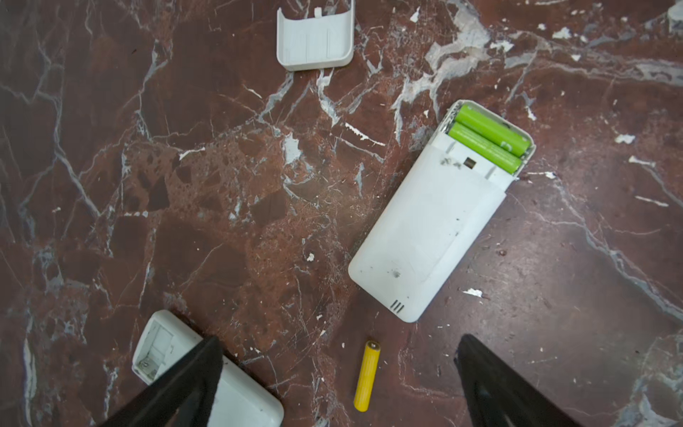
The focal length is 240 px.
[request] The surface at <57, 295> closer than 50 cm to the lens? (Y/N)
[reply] Y.
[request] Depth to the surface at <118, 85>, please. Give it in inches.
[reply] Approx. 8.6 in.
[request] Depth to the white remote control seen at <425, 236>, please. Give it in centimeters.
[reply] Approx. 14.5 cm.
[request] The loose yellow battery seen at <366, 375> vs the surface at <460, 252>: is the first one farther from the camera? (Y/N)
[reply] Y.
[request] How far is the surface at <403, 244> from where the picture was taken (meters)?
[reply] Approx. 0.149 m.
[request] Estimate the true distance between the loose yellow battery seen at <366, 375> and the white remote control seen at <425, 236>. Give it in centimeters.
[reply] Approx. 9.9 cm.
